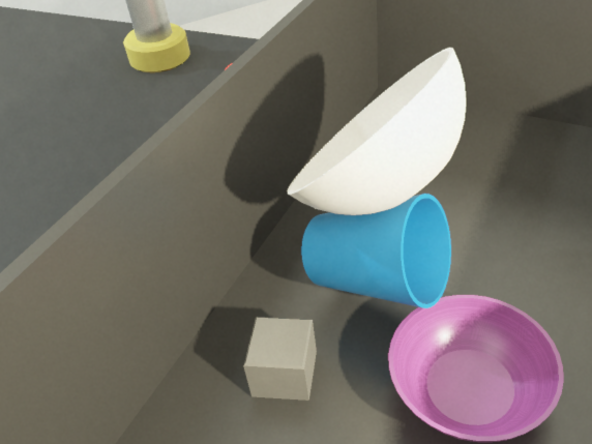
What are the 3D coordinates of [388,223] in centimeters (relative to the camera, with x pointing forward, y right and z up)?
(41.6, 6.2, -0.1)

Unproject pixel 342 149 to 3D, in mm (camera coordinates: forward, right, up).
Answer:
(483, 36, 56)

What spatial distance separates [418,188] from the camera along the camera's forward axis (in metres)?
0.392

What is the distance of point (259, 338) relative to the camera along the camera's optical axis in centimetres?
43.1

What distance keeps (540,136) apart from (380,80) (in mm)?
196

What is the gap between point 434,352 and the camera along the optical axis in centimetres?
44.7

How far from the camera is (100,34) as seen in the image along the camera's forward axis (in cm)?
90.7

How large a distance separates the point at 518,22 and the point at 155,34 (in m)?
0.439

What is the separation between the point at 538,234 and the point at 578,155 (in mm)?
128

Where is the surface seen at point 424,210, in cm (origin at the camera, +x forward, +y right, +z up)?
(45.8, 9.6, 0.8)

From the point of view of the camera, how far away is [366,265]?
1.390ft

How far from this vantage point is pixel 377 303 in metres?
0.495

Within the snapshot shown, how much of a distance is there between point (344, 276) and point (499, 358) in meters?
0.126

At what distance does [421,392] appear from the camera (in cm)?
42.4

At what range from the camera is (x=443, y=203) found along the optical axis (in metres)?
0.573

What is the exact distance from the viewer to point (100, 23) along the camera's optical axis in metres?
0.935

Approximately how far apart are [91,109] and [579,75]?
54.9cm

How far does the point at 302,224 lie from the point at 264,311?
0.103 metres
